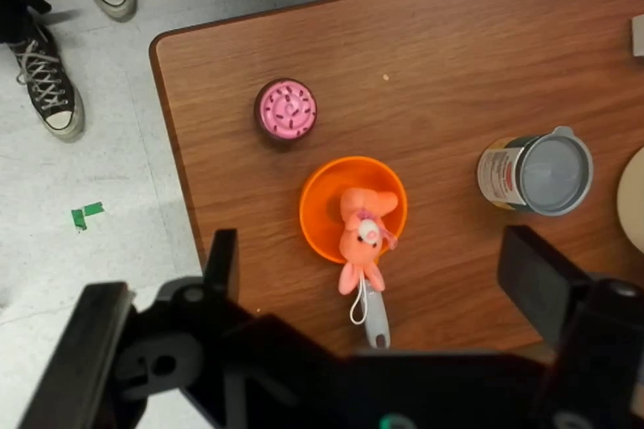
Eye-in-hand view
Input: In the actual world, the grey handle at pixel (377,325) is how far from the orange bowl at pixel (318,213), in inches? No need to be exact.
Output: 4 in.
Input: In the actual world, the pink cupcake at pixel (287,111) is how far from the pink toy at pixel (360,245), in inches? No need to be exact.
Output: 5 in.
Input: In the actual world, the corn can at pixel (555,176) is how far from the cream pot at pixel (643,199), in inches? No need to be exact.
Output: 4 in.
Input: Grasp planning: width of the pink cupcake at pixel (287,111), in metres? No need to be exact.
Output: 0.05 m.
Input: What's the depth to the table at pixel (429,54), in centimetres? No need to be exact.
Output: 42 cm.
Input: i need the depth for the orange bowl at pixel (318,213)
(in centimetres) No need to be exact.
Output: 41 cm.
